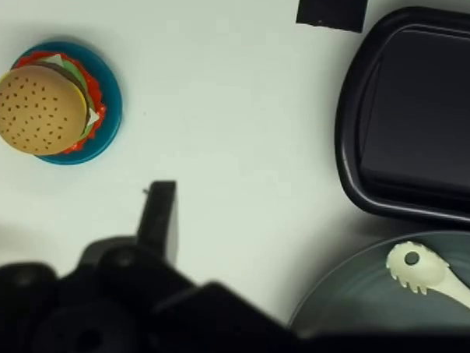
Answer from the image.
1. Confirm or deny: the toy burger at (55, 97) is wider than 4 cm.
yes
